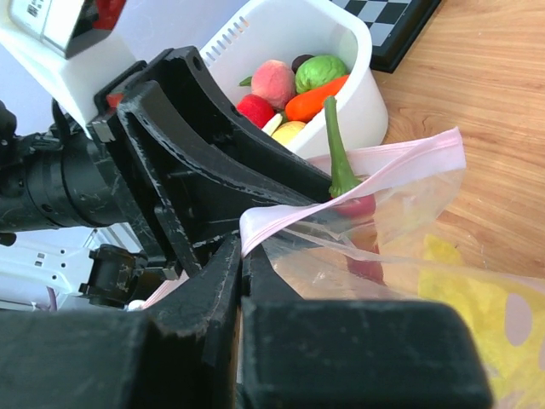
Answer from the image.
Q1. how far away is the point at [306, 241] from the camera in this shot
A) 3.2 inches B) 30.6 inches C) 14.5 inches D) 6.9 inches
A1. D

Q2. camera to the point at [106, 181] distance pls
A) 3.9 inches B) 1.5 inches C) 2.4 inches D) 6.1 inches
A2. D

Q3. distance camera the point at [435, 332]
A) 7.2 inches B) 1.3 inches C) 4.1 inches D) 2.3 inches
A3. B

